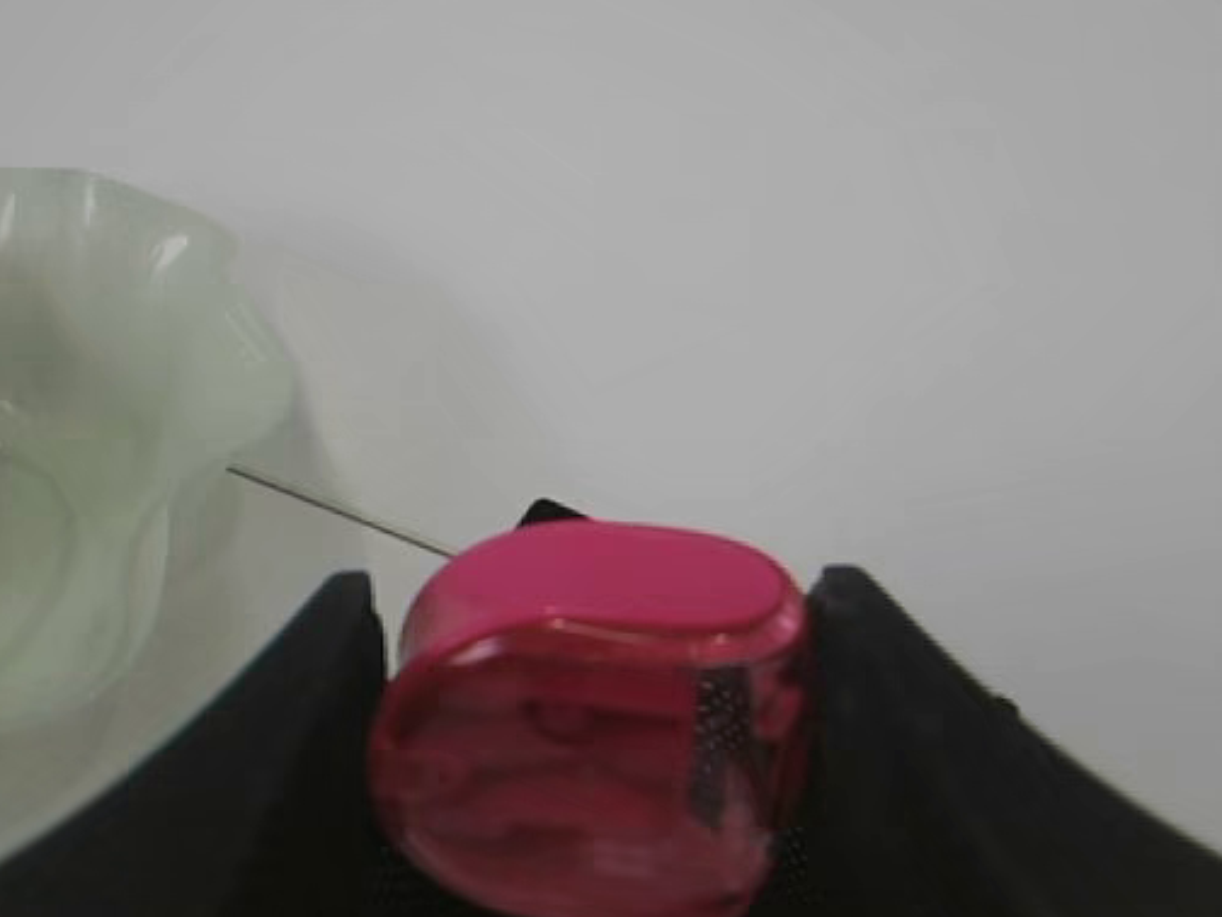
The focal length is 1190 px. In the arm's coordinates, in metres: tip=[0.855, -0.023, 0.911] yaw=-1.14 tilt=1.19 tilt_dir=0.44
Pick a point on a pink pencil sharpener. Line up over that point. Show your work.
Pink pencil sharpener: at (592, 738)
Spot straight below the gripper: (587, 604)
Gap right in the image ≈ 0.000 m
Gap up in the image ≈ -0.019 m
Image right, in the arm's axes = (cos(yaw), sin(yaw)) = (cos(-1.14), sin(-1.14)) = (0.418, -0.909)
Image up, in the arm's axes = (-sin(yaw), cos(yaw)) = (0.909, 0.418)
Move = gap right * image right + gap up * image up = 0.000 * (0.418, -0.909) + (-0.019) * (0.909, 0.418) = (-0.017, -0.008) m
Target = tip + move = (0.855, -0.023) + (-0.017, -0.008) = (0.838, -0.031) m
Distance to move = sqrt((-0.017)^2 + (-0.008)^2) = 0.019 m
Lined up to begin with (within 0.02 m)? 0.019 < 0.02, so yes
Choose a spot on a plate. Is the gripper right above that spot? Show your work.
Plate: at (88, 544)
Spot straight below the gripper: (587, 604)
Gap right in the image ≈ -0.134 m
Gap up in the image ≈ 0.120 m
Image right, in the arm's axes = (cos(yaw), sin(yaw)) = (cos(-1.14), sin(-1.14)) = (0.418, -0.909)
Image up, in the arm's axes = (-sin(yaw), cos(yaw)) = (0.909, 0.418)
Move = gap right * image right + gap up * image up = -0.134 * (0.418, -0.909) + 0.120 * (0.909, 0.418) = (0.053, 0.172) m
Target = tip + move = (0.855, -0.023) + (0.053, 0.172) = (0.908, 0.149) m
Distance to move = sqrt(0.053^2 + 0.172^2) = 0.180 m
Lined up (within 0.02 m)? 0.180 >= 0.02, so no
